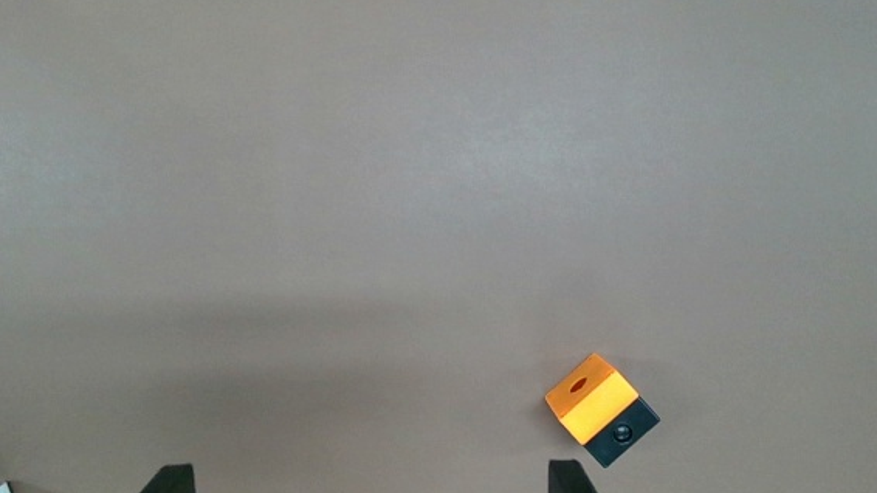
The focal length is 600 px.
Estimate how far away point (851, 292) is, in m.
0.620
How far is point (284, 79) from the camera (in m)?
0.615
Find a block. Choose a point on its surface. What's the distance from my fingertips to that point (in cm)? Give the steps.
Where the fingertips would meet: at (373, 472), depth ≈ 16.4 cm
Block: at (597, 405), depth ≈ 55.8 cm
Ahead = object depth - fingertip depth = 55.8 - 16.4 = 39.4 cm
Right of the fingertips ≈ 18.3 cm
Down from the fingertips ≈ 8.2 cm
Straight-line distance = √(ahead² + right² + down²) = √(39.4² + 18.3² + 8.2²) = 44.2 cm
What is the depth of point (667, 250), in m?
0.621
